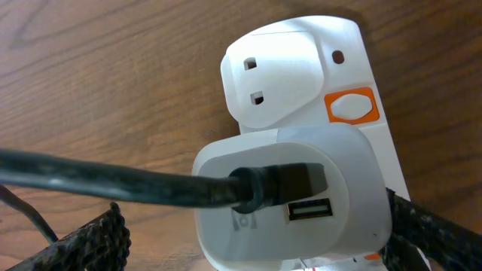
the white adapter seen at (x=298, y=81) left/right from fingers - right 2.7 cm
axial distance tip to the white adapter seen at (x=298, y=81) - 3.8 cm
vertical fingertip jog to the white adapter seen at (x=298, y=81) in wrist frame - up 4.7 cm
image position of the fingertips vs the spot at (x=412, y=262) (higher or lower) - higher
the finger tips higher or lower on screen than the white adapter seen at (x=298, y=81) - lower
